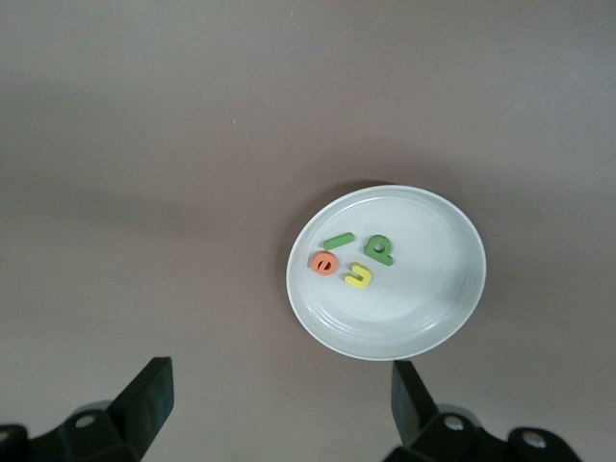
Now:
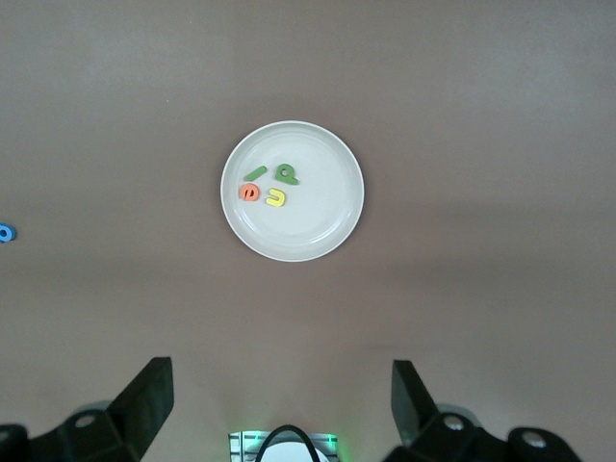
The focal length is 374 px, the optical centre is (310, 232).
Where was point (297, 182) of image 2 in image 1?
[393, 261]
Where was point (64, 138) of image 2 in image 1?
[73, 151]
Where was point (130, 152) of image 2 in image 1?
[165, 185]
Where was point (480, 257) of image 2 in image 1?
[597, 379]
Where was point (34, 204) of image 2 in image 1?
[19, 231]
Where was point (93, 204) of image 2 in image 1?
[103, 244]
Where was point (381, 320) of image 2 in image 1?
hidden
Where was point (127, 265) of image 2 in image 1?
[139, 324]
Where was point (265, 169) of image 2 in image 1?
[351, 238]
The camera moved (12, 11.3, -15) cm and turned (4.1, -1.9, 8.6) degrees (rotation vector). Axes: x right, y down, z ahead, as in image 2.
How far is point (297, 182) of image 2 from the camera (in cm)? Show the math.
In image 1: (393, 261)
Lens distortion: small
Corrected for the turn = (393, 261) rotated by (-4.1, 1.9, -8.6) degrees = (412, 274)
Disparity in x = 412 - 297 = 115 px
Pixels from centre = 412 - 310 = 102 px
Depth = (focal length * move right - pixels from centre * move ahead) / disparity = (374 * 12 - 102 * (-15)) / 115 = (4488 - (-1530)) / 115 = 6018 / 115 = 52.3 cm
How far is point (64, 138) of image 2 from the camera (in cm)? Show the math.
In image 1: (73, 151)
Lens distortion: small
Corrected for the turn = (73, 151) rotated by (-4.1, 1.9, -8.6) degrees = (85, 214)
Disparity in y = 214 - 138 = 76 px
Pixels from centre = 214 - 232 = -18 px
Depth = (focal length * move down - pixels from centre * move ahead) / disparity = (374 * 11.3 - (-18) * (-15)) / 76 = (4226.2 - 270) / 76 = 3956.2 / 76 = 52.1 cm
